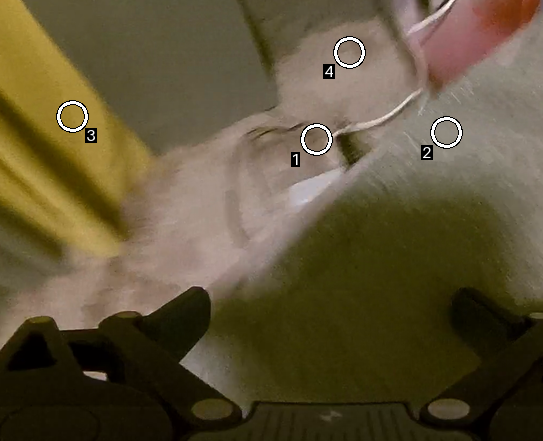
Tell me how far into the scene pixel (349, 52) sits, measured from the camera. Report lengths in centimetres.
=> Pixel (349, 52) is at a depth of 89.0 centimeters.
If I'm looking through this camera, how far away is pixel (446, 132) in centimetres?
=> Pixel (446, 132) lies at roughly 18.1 centimeters from the camera.
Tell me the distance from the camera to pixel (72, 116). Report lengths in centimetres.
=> The depth of pixel (72, 116) is 63.9 centimeters.
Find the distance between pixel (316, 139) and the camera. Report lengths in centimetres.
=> The distance between the camera and pixel (316, 139) comes out to 85.8 centimeters.
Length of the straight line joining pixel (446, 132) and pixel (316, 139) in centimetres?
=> Pixel (446, 132) and pixel (316, 139) sit about 69.0 centimeters from each other.
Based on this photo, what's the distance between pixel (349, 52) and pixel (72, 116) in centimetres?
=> Straight-line distance, pixel (349, 52) to pixel (72, 116): 63.4 centimeters.
